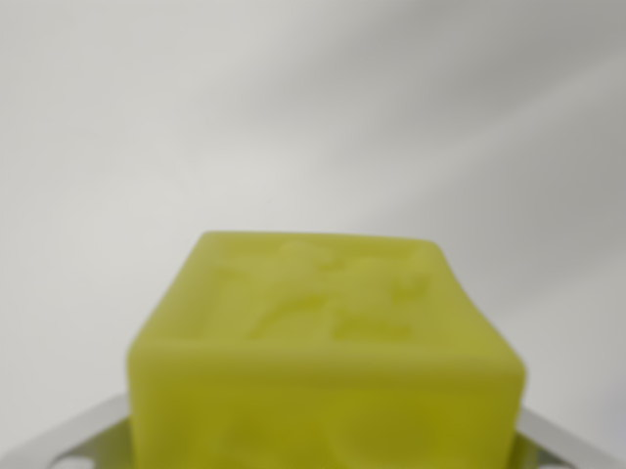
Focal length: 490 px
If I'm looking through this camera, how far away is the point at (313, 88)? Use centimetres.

34.4 centimetres.

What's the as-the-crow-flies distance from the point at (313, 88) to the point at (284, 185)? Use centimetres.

7.1 centimetres.

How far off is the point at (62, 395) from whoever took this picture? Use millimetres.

416 millimetres.

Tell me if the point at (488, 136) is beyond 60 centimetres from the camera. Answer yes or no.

No.

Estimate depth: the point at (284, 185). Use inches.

14.3 inches.

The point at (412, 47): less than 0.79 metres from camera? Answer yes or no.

Yes.

